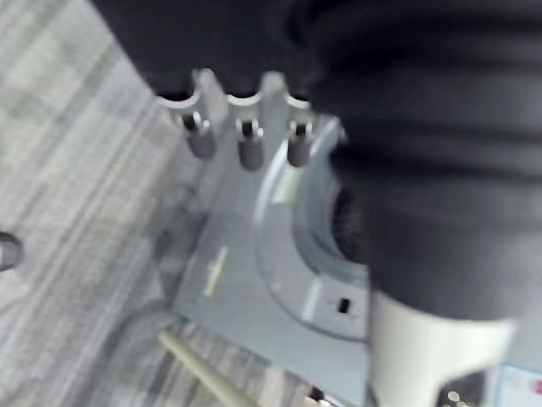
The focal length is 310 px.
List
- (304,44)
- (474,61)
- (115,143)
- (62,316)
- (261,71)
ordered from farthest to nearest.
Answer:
(115,143) > (62,316) > (261,71) > (304,44) > (474,61)

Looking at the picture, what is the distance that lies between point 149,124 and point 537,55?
665 mm

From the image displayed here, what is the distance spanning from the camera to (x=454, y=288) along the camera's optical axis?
0.197 feet

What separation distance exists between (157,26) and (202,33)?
0.011 metres

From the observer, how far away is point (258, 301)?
43.3 cm

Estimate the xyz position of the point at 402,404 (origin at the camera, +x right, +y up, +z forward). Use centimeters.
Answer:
(3.7, -5.7, 8.5)

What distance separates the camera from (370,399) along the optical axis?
0.099 m

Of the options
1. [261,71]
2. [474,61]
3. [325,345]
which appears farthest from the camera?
[325,345]

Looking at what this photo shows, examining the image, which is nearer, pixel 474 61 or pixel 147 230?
pixel 474 61

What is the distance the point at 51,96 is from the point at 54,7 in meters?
0.153

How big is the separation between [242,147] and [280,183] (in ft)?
1.190

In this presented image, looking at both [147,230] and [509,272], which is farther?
[147,230]

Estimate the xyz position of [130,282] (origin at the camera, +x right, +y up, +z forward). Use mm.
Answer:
(-270, -152, 586)

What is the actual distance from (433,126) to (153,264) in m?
0.637

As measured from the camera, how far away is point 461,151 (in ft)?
0.162

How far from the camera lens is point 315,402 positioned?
893 mm

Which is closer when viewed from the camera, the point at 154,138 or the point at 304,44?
the point at 304,44

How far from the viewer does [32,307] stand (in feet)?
1.607

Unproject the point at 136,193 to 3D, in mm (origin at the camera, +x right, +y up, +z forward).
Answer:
(-261, 18, 605)

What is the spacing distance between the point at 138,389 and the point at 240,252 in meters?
0.353

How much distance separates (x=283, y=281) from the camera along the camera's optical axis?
0.417 m

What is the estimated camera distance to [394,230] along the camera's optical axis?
6.2 cm

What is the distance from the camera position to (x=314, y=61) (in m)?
0.067
